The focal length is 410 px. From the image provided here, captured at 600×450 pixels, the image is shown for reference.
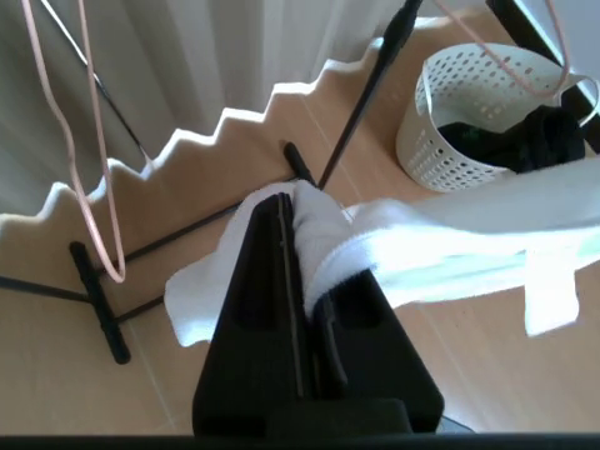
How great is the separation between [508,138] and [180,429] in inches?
48.61

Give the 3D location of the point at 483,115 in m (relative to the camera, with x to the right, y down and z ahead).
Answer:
(0.618, -0.373, 1.446)

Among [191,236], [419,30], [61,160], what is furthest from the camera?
[419,30]

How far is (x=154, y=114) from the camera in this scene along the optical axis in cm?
113.1

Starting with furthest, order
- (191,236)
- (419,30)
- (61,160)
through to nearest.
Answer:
1. (419,30)
2. (191,236)
3. (61,160)

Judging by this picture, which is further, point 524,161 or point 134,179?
point 134,179

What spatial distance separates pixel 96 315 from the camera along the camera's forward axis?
45.55 inches

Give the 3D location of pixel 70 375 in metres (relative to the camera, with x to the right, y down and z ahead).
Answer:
(-0.671, 0.442, 1.125)

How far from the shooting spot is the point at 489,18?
1.619 m

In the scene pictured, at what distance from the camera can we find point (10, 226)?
3.946 feet

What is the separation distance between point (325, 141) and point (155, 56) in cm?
63.2

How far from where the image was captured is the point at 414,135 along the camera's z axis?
1224 millimetres

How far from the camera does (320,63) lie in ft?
4.425

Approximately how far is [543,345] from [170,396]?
113.4 cm

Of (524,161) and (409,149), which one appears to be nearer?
(524,161)

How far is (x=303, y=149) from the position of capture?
1.377 m

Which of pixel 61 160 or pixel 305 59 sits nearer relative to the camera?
pixel 61 160

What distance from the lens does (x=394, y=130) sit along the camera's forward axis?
4.723ft

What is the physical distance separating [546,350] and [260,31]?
1246mm

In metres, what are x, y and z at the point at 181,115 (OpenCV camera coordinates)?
(-0.360, -0.332, 1.206)

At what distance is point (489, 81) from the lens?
1.342m

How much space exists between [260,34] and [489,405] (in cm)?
122.3

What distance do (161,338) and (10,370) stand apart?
0.448m
